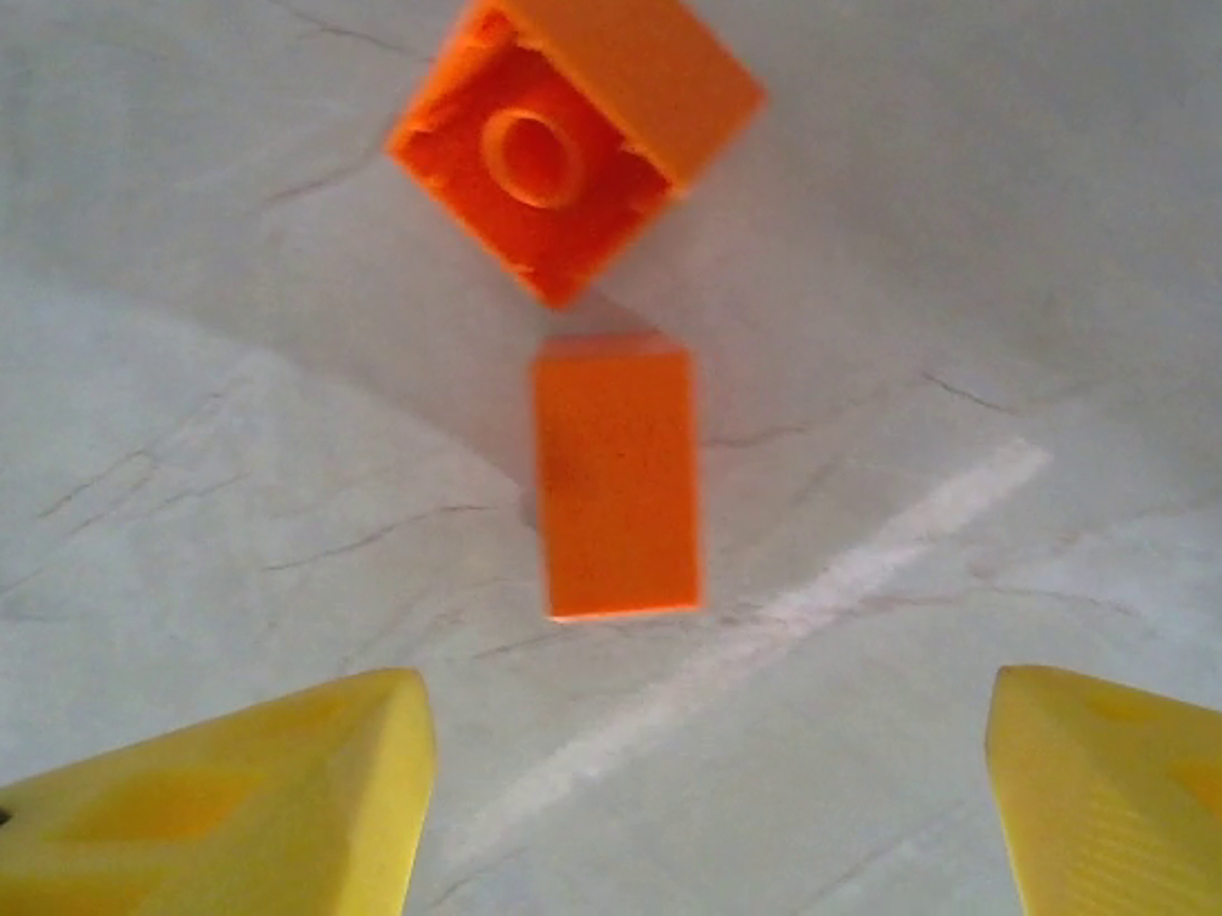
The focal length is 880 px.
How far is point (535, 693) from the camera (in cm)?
13.8
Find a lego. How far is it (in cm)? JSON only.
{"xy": [577, 101], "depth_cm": 10.6}
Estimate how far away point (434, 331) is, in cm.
12.9
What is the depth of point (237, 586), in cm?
13.0
